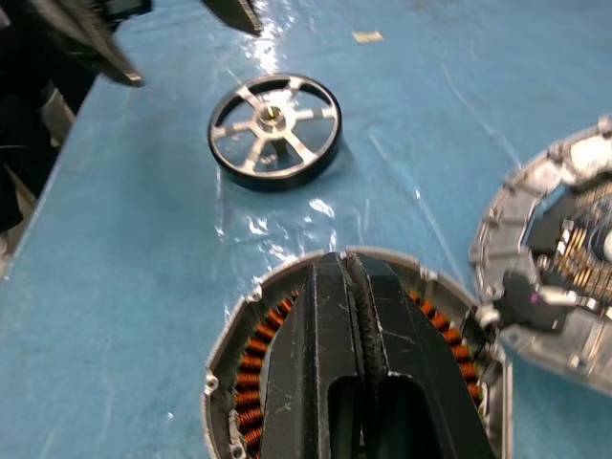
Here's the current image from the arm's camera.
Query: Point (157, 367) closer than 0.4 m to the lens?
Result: yes
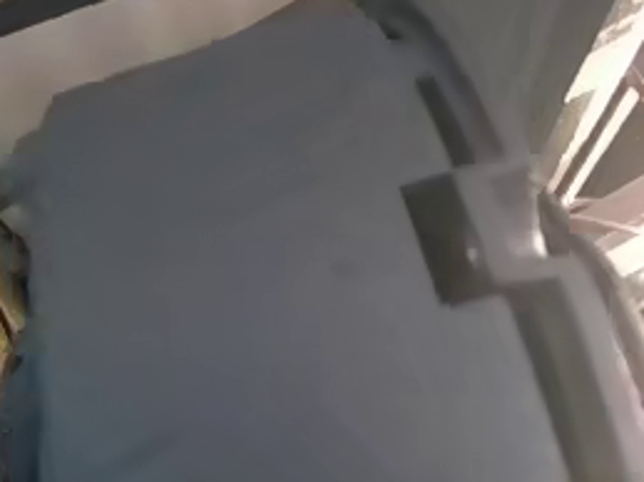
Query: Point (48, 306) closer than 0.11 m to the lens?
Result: yes
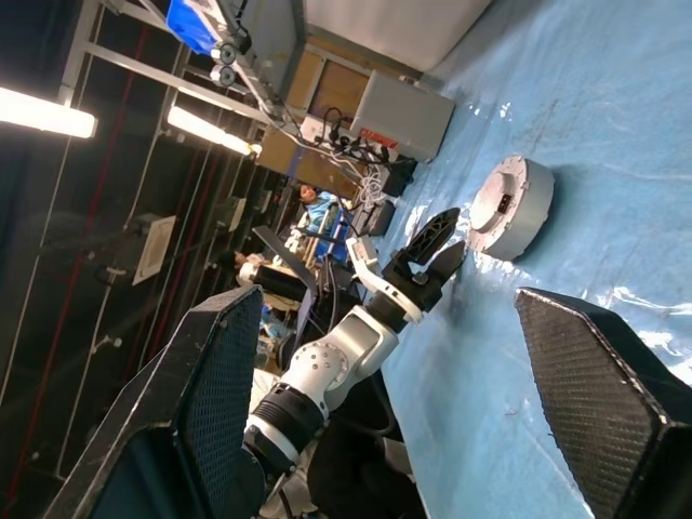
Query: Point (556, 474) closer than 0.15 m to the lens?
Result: no
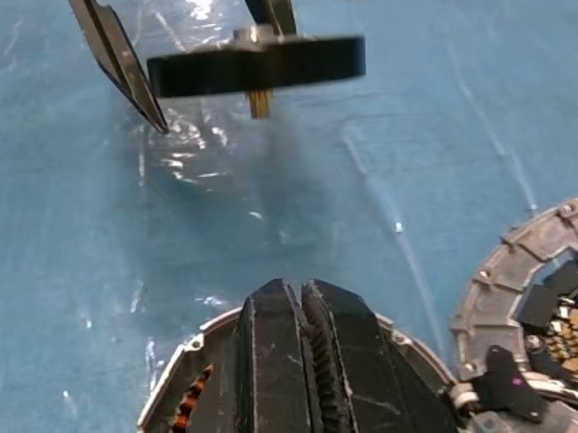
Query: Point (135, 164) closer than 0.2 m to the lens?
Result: no
